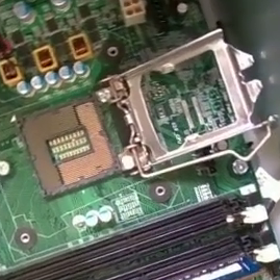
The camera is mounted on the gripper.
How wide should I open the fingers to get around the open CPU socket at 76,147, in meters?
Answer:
About 0.038 m across.
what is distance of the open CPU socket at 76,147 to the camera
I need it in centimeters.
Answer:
Its depth is about 21.1 cm.
